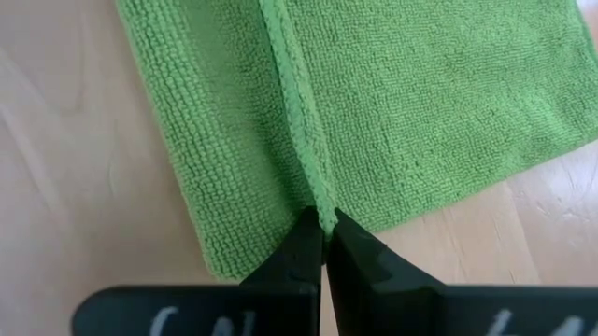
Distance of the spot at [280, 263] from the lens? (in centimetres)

6.4 centimetres

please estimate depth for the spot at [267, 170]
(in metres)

0.109 metres

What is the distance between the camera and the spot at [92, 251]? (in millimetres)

98 millimetres

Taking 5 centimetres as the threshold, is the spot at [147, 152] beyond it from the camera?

yes

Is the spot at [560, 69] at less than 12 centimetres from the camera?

no

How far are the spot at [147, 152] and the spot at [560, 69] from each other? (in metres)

0.207 metres

